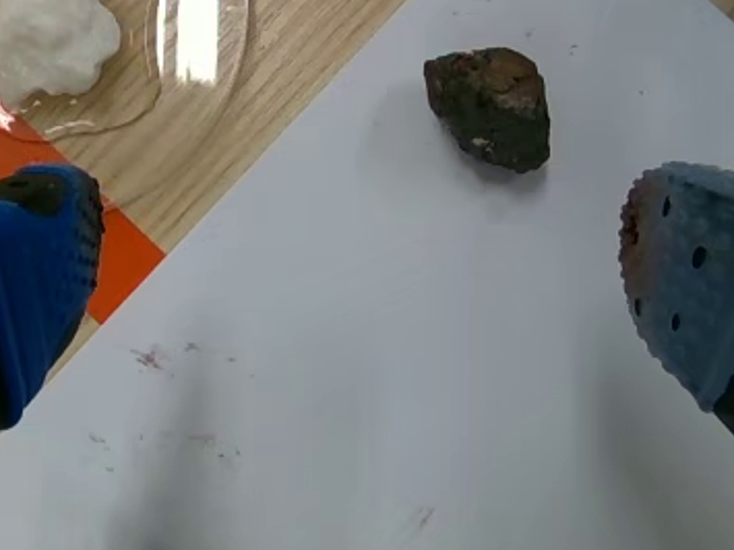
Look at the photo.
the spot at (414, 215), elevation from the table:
0 cm
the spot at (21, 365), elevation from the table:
7 cm
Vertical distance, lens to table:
17 cm
